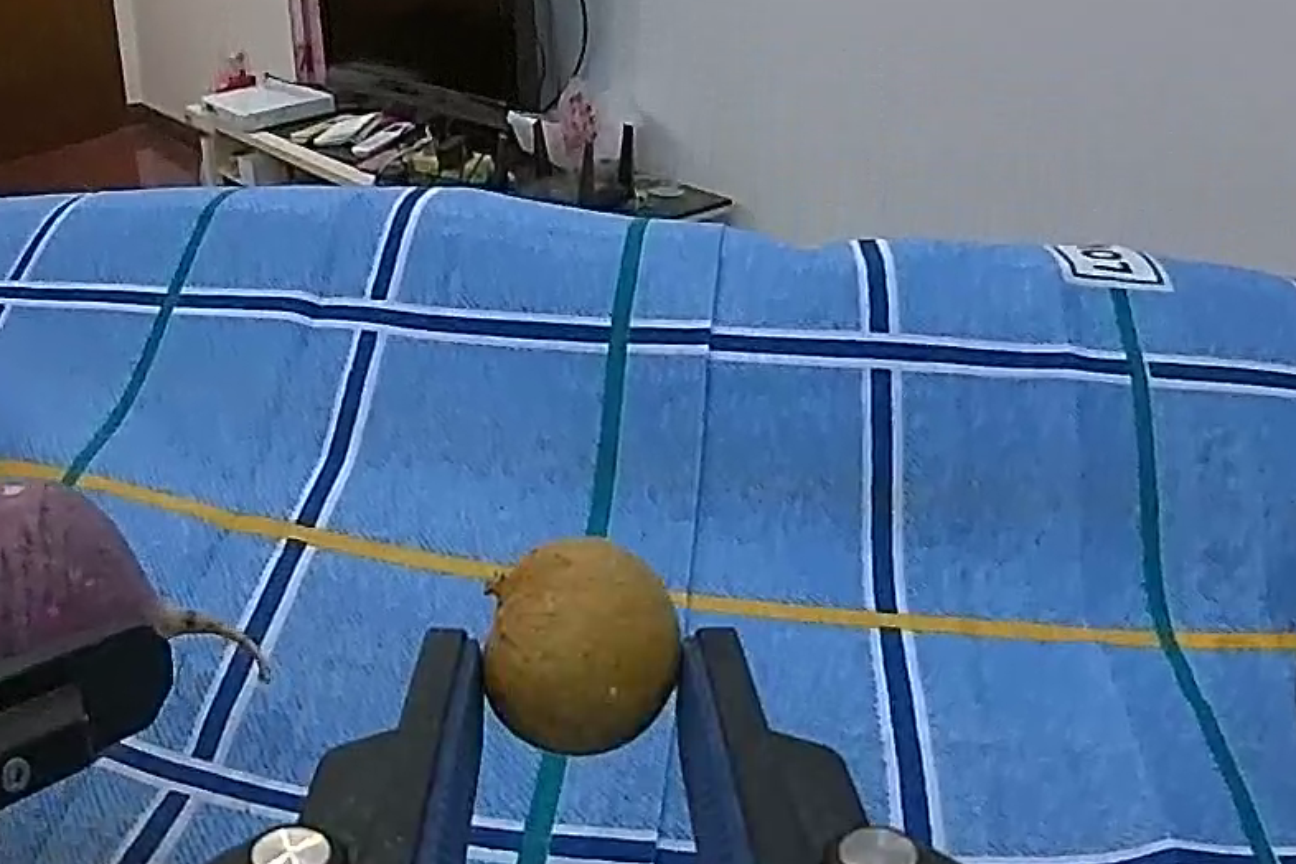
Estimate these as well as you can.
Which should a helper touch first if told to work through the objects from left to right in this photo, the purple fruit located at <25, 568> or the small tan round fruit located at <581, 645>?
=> the purple fruit
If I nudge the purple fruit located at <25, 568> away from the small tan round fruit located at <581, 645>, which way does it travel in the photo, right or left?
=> left
